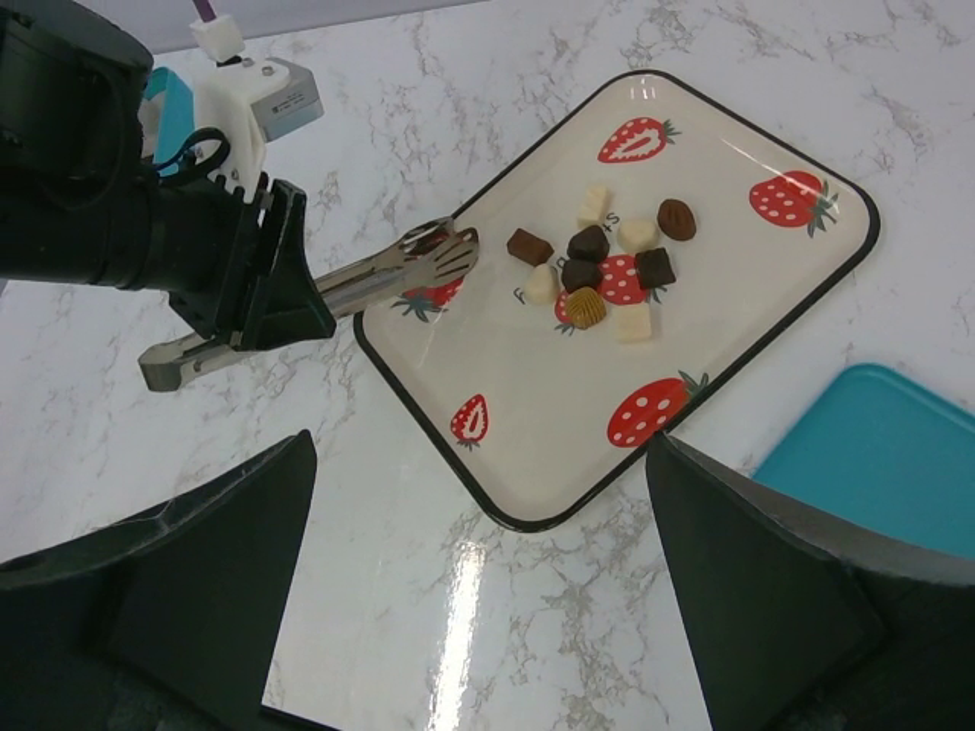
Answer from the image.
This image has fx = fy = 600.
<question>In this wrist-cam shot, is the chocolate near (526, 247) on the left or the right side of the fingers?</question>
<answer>Right</answer>
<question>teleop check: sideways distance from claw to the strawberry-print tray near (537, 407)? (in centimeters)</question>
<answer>Right 4.2 centimeters</answer>
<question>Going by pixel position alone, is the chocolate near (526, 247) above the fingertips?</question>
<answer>Yes</answer>
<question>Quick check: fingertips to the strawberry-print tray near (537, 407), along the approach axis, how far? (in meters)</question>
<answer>Approximately 0.188 meters</answer>
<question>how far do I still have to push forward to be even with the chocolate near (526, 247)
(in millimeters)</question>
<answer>Approximately 313 millimeters</answer>
